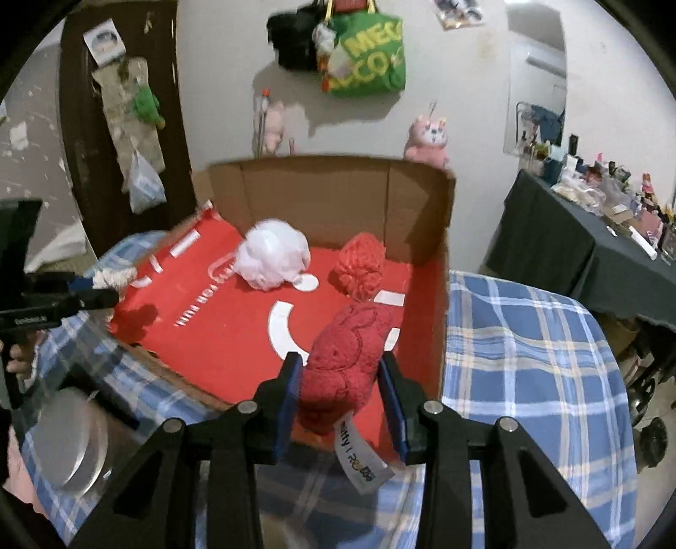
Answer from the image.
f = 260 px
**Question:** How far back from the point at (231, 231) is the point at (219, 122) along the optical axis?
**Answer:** The point at (219, 122) is farther by 28.1 in.

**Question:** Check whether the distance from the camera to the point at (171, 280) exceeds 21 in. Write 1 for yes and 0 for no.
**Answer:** 0

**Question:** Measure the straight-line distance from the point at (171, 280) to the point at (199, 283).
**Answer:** 1.7 in

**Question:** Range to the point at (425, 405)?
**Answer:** The depth is 3.0 in.

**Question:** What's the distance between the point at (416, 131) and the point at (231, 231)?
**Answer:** That's roughly 34.6 in.

